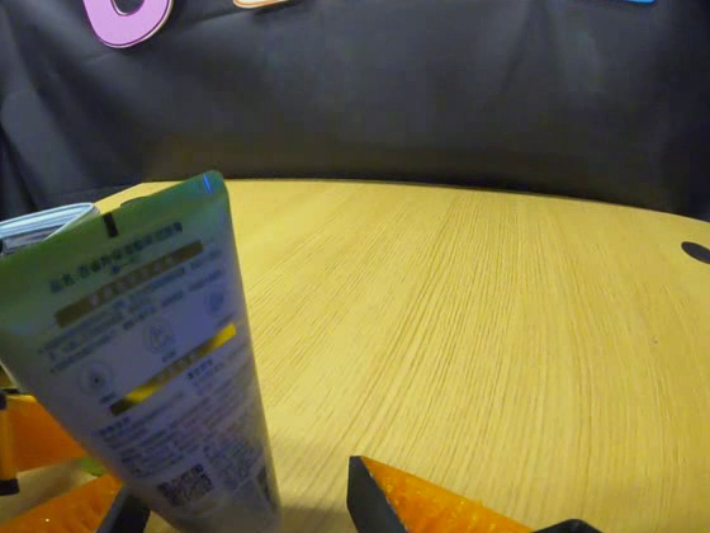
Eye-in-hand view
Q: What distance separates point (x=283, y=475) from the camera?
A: 176 mm
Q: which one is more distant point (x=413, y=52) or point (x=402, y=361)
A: Point (x=413, y=52)
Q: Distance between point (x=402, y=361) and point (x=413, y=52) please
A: 479 mm
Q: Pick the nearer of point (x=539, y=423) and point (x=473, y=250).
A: Point (x=539, y=423)
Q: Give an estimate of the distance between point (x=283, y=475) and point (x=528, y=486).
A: 128 mm
